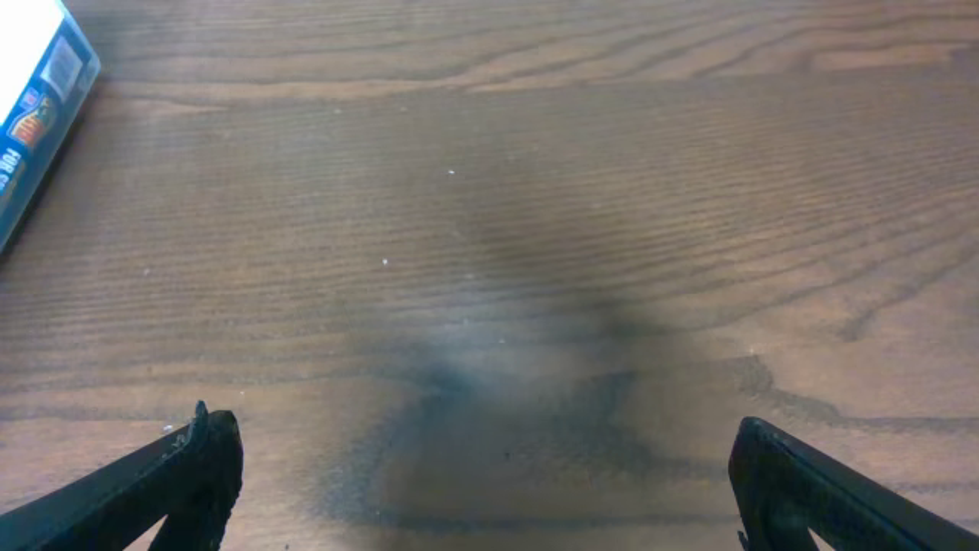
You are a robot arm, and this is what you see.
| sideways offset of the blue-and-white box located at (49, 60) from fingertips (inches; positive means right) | -8.9 |
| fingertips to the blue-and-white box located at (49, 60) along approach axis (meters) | 0.204 |
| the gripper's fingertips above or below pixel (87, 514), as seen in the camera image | above |
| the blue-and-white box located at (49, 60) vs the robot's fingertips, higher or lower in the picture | higher |
